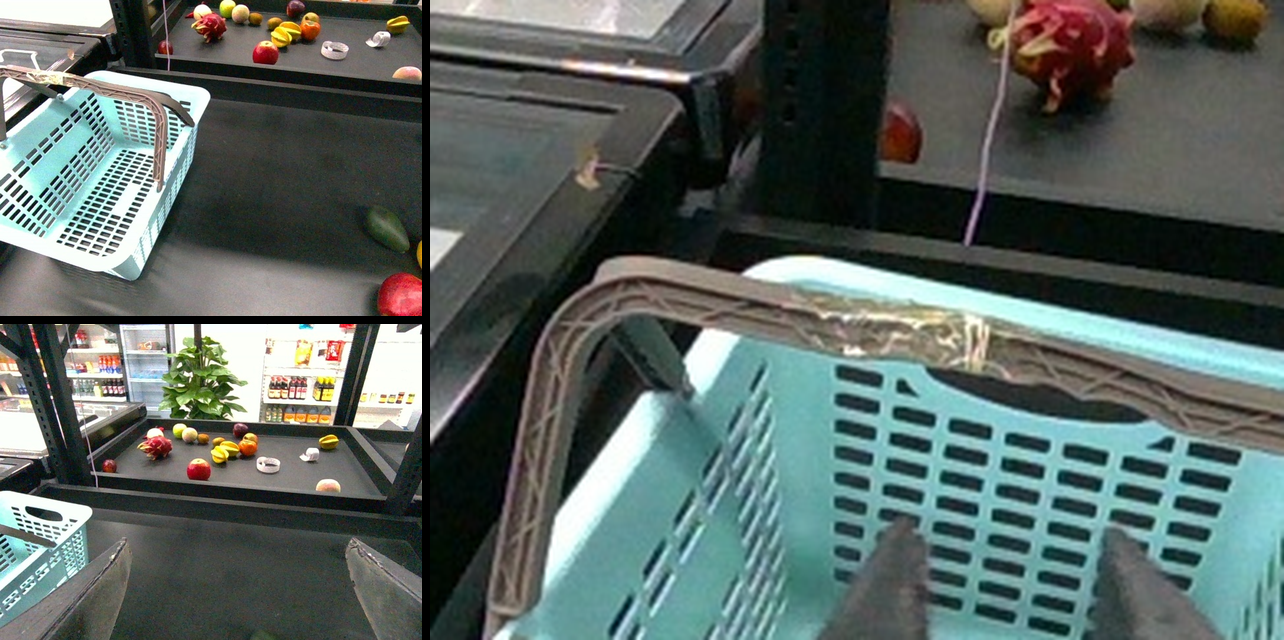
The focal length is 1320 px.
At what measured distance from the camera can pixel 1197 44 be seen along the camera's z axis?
4.541ft

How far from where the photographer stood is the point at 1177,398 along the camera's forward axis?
354 millimetres

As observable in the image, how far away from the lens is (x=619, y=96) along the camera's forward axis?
2.811 ft

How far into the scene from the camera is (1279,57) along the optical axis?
1.370 metres

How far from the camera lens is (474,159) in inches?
32.37

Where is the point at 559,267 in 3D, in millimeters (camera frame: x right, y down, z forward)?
(-153, -27, 680)

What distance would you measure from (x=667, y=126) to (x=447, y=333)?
0.833 ft

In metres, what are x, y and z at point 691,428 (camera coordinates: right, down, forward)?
(-0.067, 0.044, 0.533)

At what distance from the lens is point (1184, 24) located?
1394 millimetres

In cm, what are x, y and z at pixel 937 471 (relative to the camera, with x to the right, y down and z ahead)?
(4.1, 7.6, 66.0)

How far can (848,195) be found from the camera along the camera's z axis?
2.982 feet

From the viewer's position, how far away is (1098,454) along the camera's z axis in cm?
64.6

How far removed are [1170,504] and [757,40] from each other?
0.469 metres

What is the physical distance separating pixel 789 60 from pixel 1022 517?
1.140 ft

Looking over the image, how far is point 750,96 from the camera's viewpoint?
917 millimetres

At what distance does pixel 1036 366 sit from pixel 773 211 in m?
0.572

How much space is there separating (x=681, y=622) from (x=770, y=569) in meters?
0.116
